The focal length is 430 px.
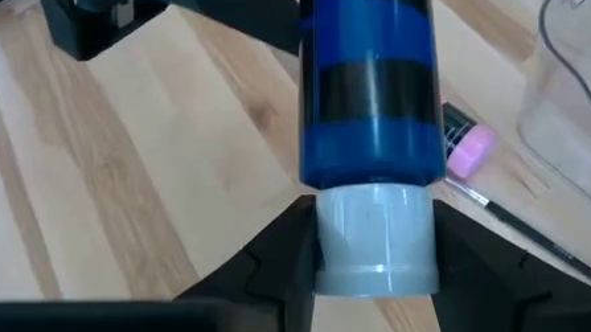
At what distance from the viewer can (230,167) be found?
32.0 centimetres

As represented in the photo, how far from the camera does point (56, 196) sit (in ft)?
1.145

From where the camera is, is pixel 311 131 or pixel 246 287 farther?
pixel 311 131

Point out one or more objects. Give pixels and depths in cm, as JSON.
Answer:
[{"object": "white cap", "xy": [373, 249], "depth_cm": 8.7}, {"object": "blue paint bottle", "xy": [362, 48], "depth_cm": 9.3}]

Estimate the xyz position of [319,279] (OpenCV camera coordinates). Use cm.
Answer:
(0.5, 2.4, 9.3)

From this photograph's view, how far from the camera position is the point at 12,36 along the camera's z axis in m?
0.426

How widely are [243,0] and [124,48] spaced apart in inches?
11.16

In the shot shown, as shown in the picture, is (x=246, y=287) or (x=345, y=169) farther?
(x=345, y=169)

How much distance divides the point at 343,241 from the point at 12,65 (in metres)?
0.435

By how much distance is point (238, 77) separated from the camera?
346mm

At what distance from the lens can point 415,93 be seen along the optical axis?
93mm

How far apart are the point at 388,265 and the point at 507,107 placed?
0.242 metres

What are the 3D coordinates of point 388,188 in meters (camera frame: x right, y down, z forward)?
(0.020, 0.005, 0.090)

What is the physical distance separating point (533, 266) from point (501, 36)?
11.17 inches

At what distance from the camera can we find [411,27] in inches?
3.79

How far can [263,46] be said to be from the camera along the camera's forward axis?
351mm

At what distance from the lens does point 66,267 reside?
32.5 centimetres

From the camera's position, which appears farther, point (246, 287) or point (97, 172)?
point (97, 172)
